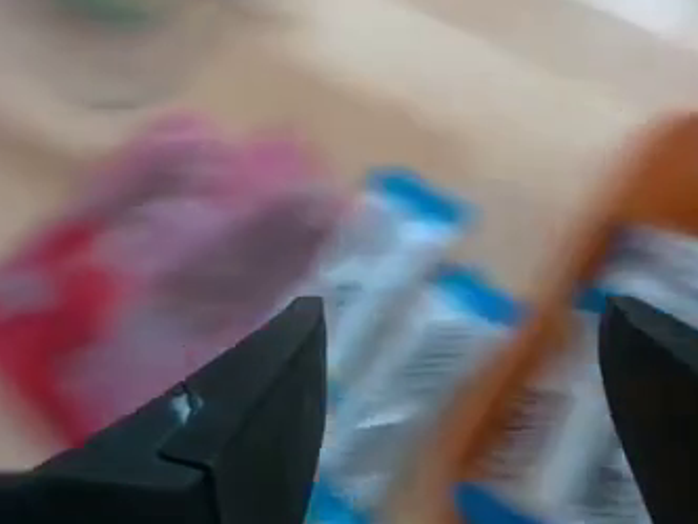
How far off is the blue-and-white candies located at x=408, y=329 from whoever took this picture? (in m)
0.228 m
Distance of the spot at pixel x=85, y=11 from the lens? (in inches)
11.8 in
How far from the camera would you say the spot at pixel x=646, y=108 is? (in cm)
26.1 cm
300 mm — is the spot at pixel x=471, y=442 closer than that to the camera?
yep
